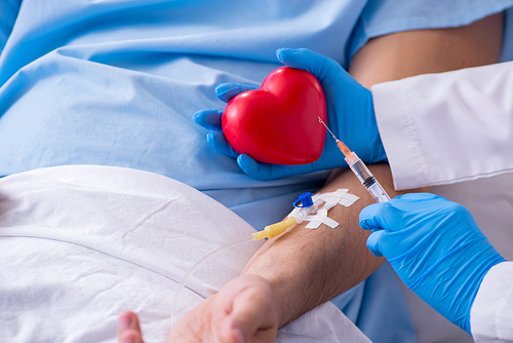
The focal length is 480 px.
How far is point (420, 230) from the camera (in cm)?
35.2
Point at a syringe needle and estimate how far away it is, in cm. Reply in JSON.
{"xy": [338, 141], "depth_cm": 39.7}
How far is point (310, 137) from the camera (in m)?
0.42
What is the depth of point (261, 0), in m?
0.52
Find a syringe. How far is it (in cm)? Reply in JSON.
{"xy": [360, 170], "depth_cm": 40.0}
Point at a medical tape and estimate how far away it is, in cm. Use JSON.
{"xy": [328, 205], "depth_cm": 41.6}
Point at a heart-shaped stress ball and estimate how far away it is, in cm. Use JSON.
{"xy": [278, 119], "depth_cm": 40.7}
